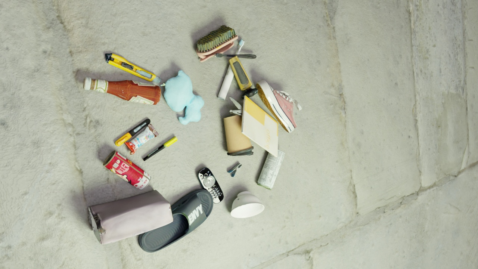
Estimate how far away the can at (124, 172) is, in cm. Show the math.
Opposite edges: (107, 156), (147, 184)
Physical size across the line of sight ≈ 14.2 cm
Size in the image = √((147 - 107)² + (184 - 156)²) = 49 px
Focal length ≈ 340 px
Depth = focal length × physical size / size in the image = 340 × 14.2 / 49 = 98.5 cm
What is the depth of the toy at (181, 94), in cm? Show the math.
Opposite edges: (170, 78), (197, 121)
Physical size across the line of sight ≈ 15.9 cm
Size in the image = √((197 - 170)² + (121 - 78)²) = 51 px
Depth = focal length × physical size / size in the image = 340 × 15.9 / 51 = 106.0 cm
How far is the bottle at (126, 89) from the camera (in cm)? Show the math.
Opposite edges: (84, 81), (160, 96)
Physical size across the line of sight ≈ 22.0 cm
Size in the image = √((160 - 84)² + (96 - 81)²) = 77 px
Depth = focal length × physical size / size in the image = 340 × 22.0 / 77 = 97.1 cm
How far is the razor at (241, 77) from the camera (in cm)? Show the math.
Opposite edges: (236, 56), (250, 97)
Physical size across the line of sight ≈ 14.5 cm
Size in the image = √((250 - 236)² + (97 - 56)²) = 43 px
Depth = focal length × physical size / size in the image = 340 × 14.5 / 43 = 114.7 cm
